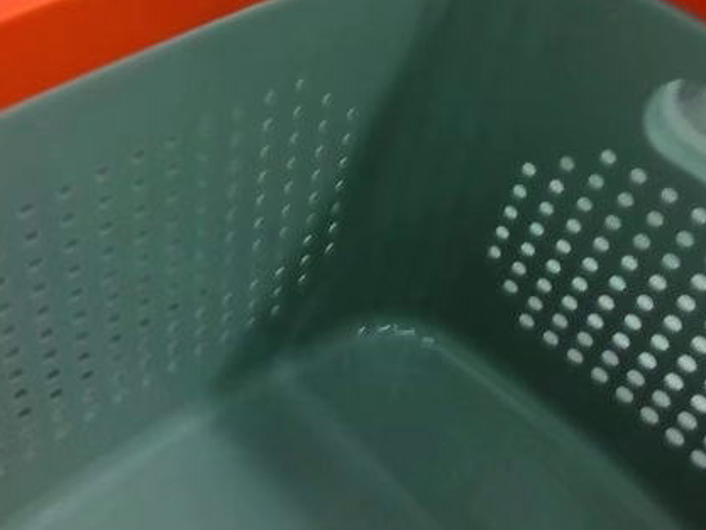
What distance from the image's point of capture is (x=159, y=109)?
243 mm

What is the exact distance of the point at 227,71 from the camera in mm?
252

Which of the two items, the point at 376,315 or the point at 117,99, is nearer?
the point at 117,99

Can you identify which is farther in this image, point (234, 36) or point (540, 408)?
point (540, 408)

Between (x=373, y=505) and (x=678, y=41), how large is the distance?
177mm

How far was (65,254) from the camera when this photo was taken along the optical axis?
0.255m

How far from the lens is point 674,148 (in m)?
0.292

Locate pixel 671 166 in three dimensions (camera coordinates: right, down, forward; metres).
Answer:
(0.089, -0.028, 0.294)

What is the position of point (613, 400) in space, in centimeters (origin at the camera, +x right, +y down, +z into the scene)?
(8.8, 4.6, 35.7)

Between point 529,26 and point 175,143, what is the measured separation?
0.106 metres

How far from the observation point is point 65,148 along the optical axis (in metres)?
0.230

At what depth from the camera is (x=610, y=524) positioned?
35.8cm

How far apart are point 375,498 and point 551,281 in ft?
0.307

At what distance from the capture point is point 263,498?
0.345 m

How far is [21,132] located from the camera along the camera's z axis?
21.8cm

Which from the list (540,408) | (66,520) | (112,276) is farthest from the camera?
(540,408)

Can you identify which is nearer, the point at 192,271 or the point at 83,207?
the point at 83,207

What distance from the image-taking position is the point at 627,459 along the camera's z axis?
36.6cm

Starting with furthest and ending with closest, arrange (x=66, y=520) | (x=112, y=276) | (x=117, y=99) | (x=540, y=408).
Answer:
(x=540, y=408) > (x=66, y=520) > (x=112, y=276) > (x=117, y=99)

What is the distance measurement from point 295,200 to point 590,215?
0.298 ft

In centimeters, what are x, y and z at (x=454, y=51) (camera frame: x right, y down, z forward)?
(3.0, -6.2, 29.9)

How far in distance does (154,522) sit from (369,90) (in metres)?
0.155

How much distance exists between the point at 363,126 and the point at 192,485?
0.133 meters
